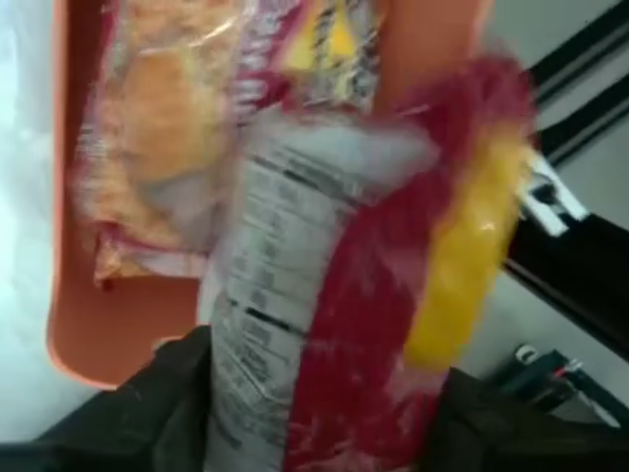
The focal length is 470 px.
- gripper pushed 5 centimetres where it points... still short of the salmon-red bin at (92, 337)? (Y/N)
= Y
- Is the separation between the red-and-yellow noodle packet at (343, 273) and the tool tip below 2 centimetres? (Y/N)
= N
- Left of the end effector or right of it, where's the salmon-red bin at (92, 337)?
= left
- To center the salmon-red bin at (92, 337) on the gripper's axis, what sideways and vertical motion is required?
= left 7.9 centimetres, down 4.7 centimetres
